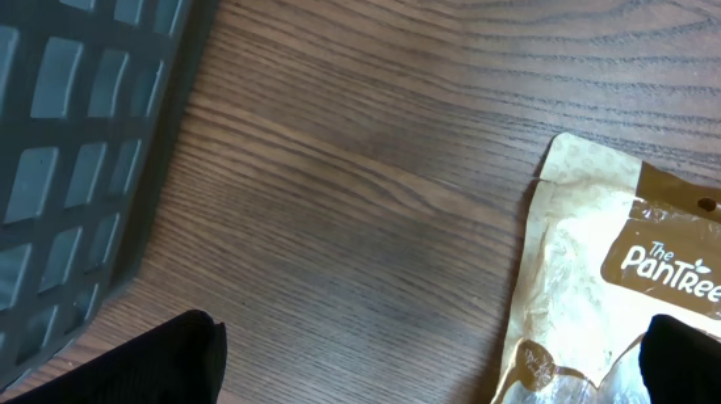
What's the remaining forward stroke to the packet at column 649, row 244? Answer: 97 millimetres
Looking at the image, is the packet at column 649, row 244 situated on the gripper's left or right? Answer: right
